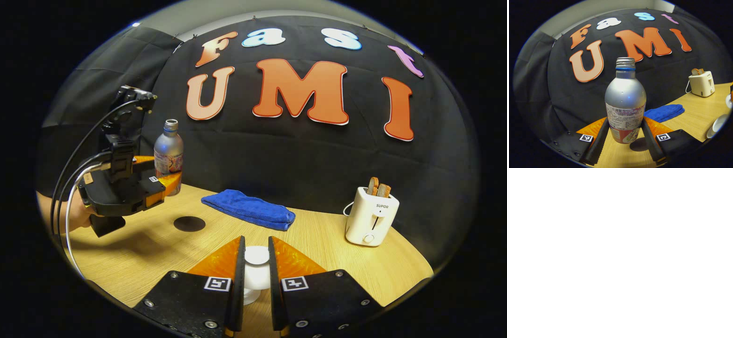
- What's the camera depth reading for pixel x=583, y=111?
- approximately 46.7 centimeters
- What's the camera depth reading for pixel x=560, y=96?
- approximately 45.6 centimeters
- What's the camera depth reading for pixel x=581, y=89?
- approximately 46.1 centimeters
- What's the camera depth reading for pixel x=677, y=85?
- approximately 43.8 centimeters
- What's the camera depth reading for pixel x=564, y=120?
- approximately 44.5 centimeters
